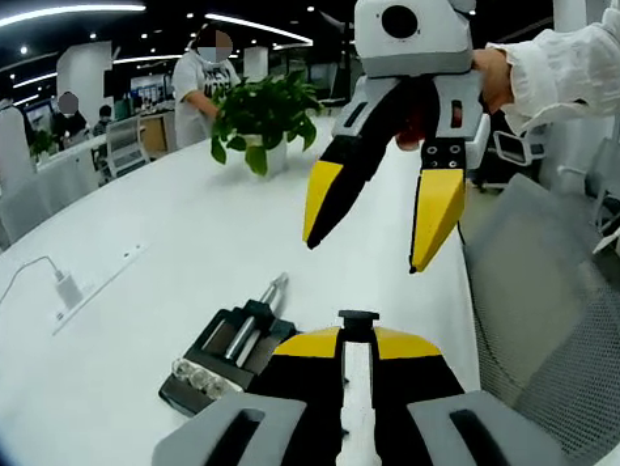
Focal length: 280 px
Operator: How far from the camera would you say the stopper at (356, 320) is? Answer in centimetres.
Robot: 12.5 cm
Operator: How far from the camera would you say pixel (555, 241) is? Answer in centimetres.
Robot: 23.4 cm
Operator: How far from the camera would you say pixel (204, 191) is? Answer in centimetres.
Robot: 73.7 cm
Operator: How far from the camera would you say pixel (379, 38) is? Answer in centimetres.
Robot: 13.9 cm
